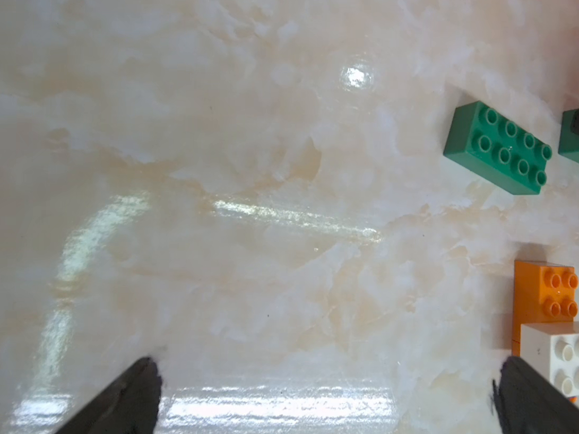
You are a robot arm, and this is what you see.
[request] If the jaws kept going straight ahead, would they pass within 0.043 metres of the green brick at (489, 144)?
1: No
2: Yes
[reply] 1
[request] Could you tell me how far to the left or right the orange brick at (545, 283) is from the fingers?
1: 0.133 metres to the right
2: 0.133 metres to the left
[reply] 1
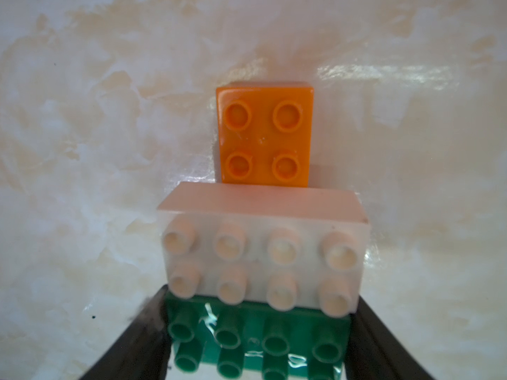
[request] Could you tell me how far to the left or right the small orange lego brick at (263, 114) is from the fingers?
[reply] 0.003 metres to the right
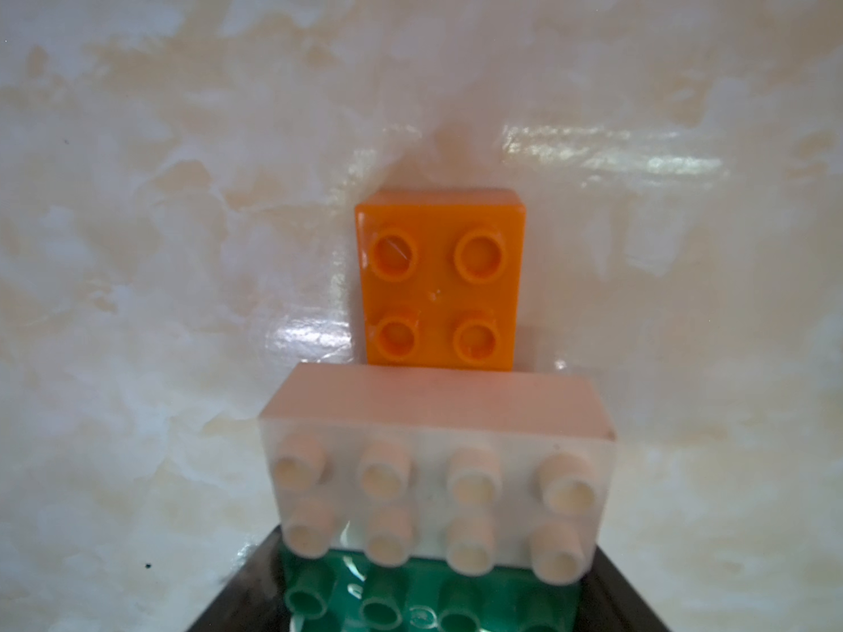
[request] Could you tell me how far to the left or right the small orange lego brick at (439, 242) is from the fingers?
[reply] 0.003 metres to the right
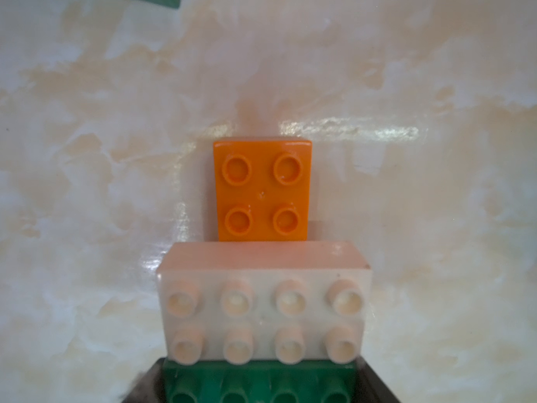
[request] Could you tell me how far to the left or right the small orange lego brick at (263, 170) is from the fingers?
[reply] 0.002 metres to the right
